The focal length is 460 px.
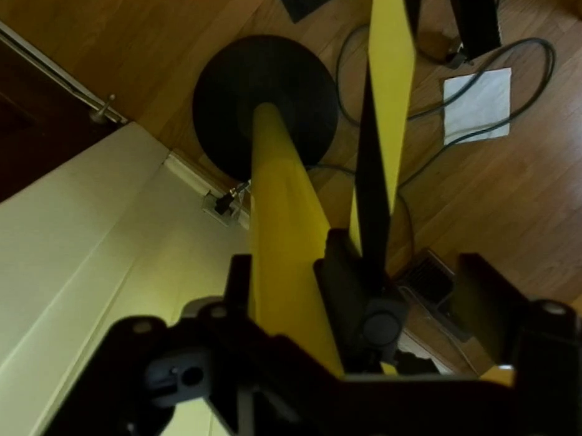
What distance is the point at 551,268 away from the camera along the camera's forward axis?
131.4 centimetres

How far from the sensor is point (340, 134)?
114.0cm

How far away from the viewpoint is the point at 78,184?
0.714m

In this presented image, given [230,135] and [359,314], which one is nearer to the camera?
[359,314]

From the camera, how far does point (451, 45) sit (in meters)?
1.082

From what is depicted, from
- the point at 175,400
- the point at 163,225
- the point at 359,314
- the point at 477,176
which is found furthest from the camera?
the point at 477,176

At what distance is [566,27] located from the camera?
3.571 feet

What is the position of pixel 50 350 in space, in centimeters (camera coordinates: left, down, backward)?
(23.2, 12.8, -43.3)

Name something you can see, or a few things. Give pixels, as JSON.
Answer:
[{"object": "cable", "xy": [549, 74]}]

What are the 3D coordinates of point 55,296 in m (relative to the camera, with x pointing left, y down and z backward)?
(0.259, 0.087, -0.493)

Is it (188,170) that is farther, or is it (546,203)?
(546,203)

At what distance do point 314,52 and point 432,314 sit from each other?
0.769m

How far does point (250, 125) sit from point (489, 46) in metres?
0.541

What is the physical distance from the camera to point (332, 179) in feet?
3.872

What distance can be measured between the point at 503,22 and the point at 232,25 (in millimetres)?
620

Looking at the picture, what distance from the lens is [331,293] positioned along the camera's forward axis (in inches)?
7.08

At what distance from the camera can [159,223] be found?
0.815 metres

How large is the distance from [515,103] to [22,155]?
107.9 centimetres
